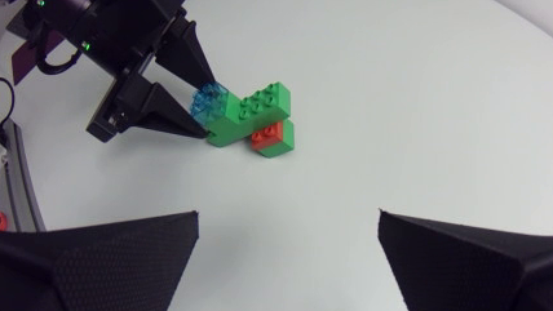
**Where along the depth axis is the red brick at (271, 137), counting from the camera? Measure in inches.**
10.8 in.

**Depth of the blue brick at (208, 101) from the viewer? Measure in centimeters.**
27.2 cm.

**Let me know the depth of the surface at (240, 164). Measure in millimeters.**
306 mm.

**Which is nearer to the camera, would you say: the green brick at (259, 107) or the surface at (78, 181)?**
The green brick at (259, 107).

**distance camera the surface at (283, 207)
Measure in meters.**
0.277 m.

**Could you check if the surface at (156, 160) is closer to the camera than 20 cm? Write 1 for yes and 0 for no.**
0

